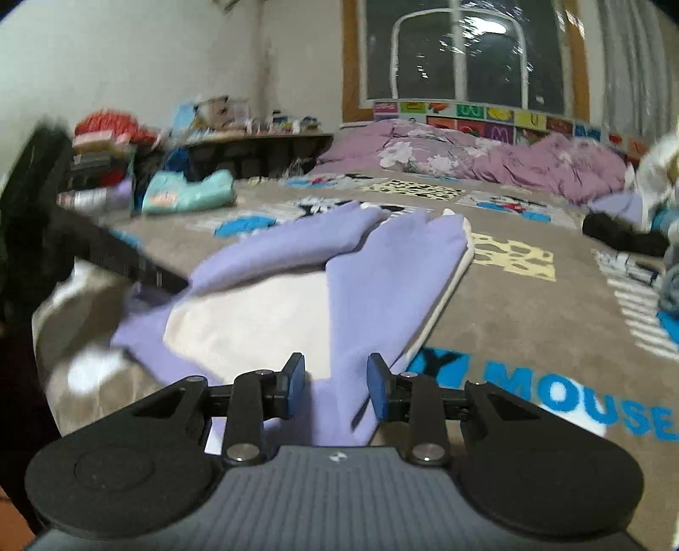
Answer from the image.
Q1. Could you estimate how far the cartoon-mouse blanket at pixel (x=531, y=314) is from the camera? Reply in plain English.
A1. The z-distance from the camera to the cartoon-mouse blanket at pixel (x=531, y=314) is 22.5 cm.

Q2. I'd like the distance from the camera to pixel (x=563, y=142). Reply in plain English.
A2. The distance from the camera to pixel (x=563, y=142) is 113.4 cm.

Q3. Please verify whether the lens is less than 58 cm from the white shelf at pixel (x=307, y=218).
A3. The camera can't see the white shelf from here.

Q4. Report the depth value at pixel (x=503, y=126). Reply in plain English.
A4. Pixel (x=503, y=126) sits 136.8 cm from the camera.

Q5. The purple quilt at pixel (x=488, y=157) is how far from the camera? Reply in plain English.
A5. The purple quilt at pixel (x=488, y=157) has a depth from the camera of 122.5 cm.

